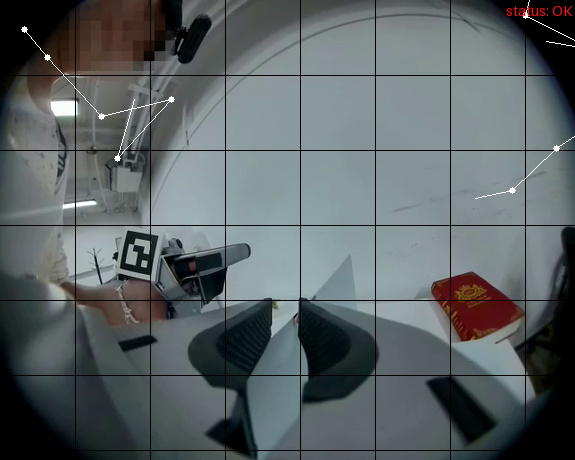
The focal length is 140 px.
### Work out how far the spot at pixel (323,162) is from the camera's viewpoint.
0.480 metres

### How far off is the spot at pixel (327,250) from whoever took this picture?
0.522 metres

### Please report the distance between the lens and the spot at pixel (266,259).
0.678 metres

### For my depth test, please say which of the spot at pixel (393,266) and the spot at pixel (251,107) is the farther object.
the spot at pixel (251,107)

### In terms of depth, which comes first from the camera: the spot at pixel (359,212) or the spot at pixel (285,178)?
the spot at pixel (359,212)

